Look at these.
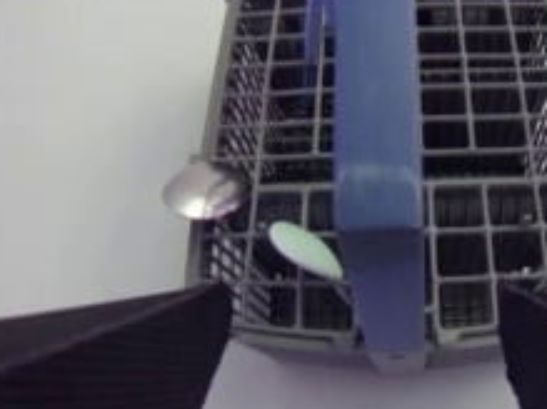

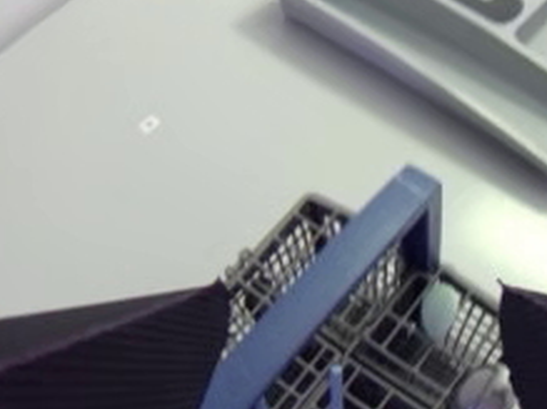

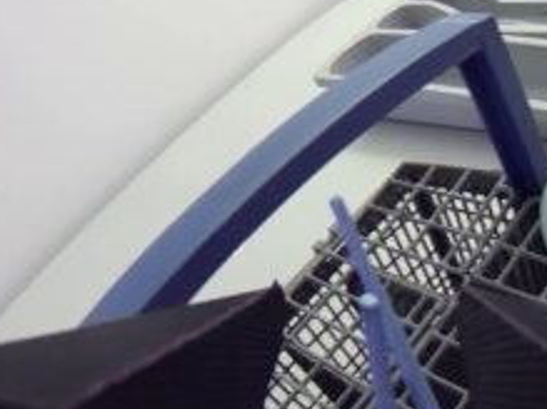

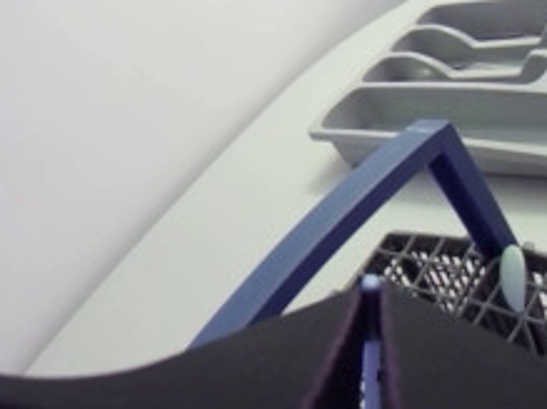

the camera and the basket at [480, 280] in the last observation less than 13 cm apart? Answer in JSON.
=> {"answer": false}
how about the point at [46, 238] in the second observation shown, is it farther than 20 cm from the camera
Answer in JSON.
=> {"answer": true}
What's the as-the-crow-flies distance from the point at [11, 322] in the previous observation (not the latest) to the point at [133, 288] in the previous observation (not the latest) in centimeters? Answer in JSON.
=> {"answer_cm": 56.7}
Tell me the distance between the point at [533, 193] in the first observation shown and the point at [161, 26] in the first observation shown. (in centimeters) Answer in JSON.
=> {"answer_cm": 31.9}
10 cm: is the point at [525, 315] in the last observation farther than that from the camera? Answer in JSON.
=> {"answer": true}
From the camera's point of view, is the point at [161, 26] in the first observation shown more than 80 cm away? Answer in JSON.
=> {"answer": false}
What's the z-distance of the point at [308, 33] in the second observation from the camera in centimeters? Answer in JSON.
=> {"answer_cm": 55.3}
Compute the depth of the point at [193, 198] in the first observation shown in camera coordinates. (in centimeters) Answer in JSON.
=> {"answer_cm": 21.5}
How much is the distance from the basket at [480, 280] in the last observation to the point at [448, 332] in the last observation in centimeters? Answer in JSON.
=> {"answer_cm": 18.7}
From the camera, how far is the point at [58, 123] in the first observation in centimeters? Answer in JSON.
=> {"answer_cm": 40.6}
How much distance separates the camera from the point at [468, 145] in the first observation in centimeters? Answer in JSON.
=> {"answer_cm": 21.2}
